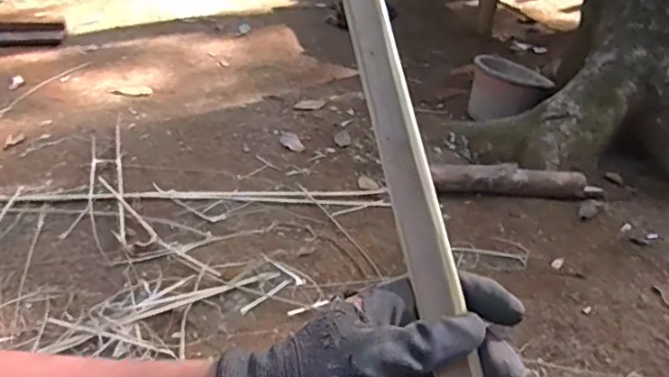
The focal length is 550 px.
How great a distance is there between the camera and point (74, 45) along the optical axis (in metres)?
2.24

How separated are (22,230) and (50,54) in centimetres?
119.3

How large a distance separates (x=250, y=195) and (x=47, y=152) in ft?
2.04

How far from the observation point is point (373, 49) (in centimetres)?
35.7

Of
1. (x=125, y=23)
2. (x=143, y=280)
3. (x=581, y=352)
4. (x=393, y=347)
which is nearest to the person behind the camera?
(x=393, y=347)

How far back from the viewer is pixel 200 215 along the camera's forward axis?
130.9 cm

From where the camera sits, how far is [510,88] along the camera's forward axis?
5.949ft

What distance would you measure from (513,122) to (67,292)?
1277 millimetres

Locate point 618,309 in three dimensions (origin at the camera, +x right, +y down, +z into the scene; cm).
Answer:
(55.1, 23.5, 106.8)

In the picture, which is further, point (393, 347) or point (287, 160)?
point (287, 160)

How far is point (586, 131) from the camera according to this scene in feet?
5.07

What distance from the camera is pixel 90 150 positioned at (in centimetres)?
154.1

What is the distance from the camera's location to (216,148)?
1.60m

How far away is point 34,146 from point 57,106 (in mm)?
280

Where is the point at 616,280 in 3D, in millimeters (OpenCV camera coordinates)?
(590, 192, 1155)

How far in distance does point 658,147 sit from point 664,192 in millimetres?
136

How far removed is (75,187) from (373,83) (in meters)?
1.24

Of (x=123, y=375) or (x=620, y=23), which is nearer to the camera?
(x=123, y=375)

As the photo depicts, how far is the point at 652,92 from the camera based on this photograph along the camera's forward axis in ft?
5.12

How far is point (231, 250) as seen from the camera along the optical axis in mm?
1190

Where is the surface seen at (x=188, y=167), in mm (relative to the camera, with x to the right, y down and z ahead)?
(-398, -58, 1509)

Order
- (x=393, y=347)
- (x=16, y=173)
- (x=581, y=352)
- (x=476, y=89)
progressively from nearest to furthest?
1. (x=393, y=347)
2. (x=581, y=352)
3. (x=16, y=173)
4. (x=476, y=89)

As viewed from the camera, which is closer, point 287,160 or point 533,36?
point 287,160
